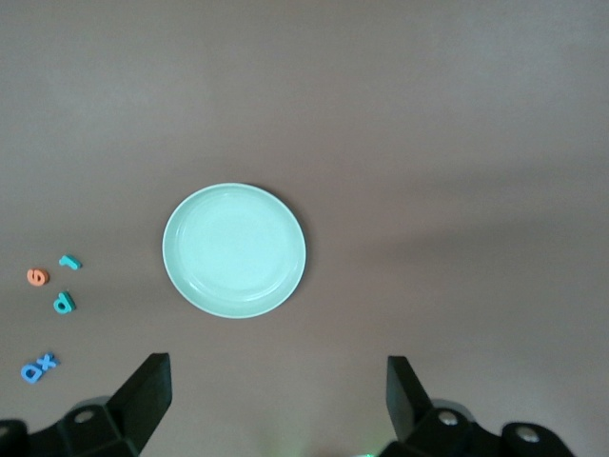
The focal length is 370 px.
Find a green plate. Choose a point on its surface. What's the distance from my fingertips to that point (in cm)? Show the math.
Where the fingertips would meet: pixel (282, 364), depth ≈ 16.4 cm
Green plate: pixel (234, 250), depth ≈ 53.5 cm
Ahead = object depth − fingertip depth = 53.5 − 16.4 = 37.1 cm
Right of the fingertips ≈ -9.4 cm
Down from the fingertips ≈ -2.9 cm
Straight-line distance = √(ahead² + right² + down²) = √(37.1² + (-9.4)² + (-2.9)²) = 38.4 cm
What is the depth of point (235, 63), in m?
0.468
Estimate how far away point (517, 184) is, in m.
0.510
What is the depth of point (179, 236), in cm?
52.4
